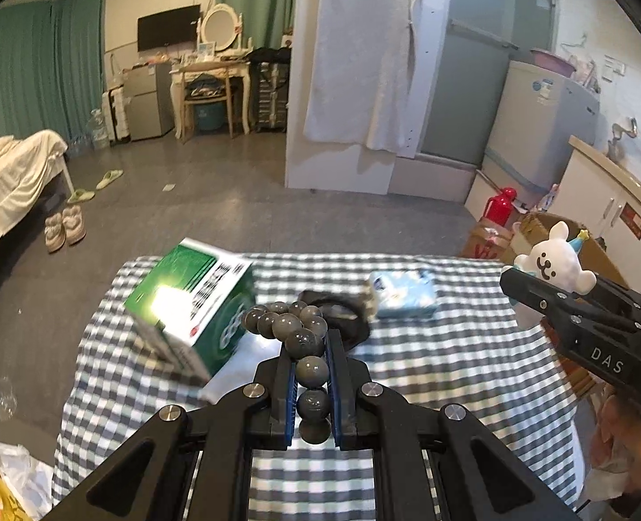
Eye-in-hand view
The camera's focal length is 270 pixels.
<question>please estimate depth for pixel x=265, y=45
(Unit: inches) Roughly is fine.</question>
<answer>~78 inches</answer>
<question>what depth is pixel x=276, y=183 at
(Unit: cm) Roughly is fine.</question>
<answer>~154 centimeters</answer>
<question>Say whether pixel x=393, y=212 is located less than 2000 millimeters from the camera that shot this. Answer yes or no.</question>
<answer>yes</answer>
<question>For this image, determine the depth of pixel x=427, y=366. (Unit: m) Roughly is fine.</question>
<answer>~0.24 meters</answer>
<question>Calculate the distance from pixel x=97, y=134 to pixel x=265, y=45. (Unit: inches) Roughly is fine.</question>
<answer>~80 inches</answer>
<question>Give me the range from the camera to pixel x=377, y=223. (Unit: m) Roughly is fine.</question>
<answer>~1.33 meters</answer>
